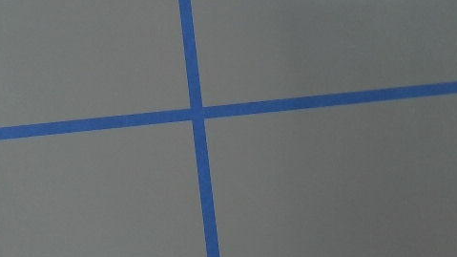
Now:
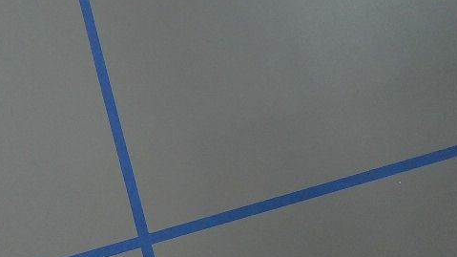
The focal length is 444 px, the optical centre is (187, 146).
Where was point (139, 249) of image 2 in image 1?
[190, 122]
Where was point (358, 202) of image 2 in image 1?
[435, 112]
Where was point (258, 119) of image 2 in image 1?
[343, 4]
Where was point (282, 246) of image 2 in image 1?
[345, 144]
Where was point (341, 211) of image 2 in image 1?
[414, 119]
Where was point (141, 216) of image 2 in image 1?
[198, 87]
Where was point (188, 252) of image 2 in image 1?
[242, 134]
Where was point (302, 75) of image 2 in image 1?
out of view
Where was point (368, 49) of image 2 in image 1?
out of view
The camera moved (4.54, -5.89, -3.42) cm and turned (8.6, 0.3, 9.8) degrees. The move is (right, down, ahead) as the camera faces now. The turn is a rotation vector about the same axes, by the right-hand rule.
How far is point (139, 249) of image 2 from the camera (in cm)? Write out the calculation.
Match in image 1: (190, 122)
Lens distortion: small
With the camera's turn undone = (190, 122) rotated by (-8.6, -0.3, -9.8) degrees = (189, 189)
Parallax in y = 189 - 249 = -60 px
Pixels from centre = 189 - 146 = 43 px
Depth = (focal length * move down - pixels from centre * move ahead) / parallax = (444 * (-5.89) - 43 * (-3.42)) / (-60) = (-2615.16 - (-147.06)) / (-60) = -2468.1 / (-60) = 41.1 cm
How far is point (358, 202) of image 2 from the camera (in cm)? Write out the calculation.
Match in image 1: (435, 112)
Lens distortion: small
With the camera's turn undone = (435, 112) rotated by (-8.6, -0.3, -9.8) degrees = (427, 137)
Parallax in x = 427 - 358 = 69 px
Pixels from centre = 427 - 187 = 240 px
Depth = (focal length * move right - pixels from centre * move ahead) / parallax = (444 * 4.54 - 240 * (-3.42)) / 69 = (2015.76 - (-820.8)) / 69 = 2836.56 / 69 = 41.1 cm
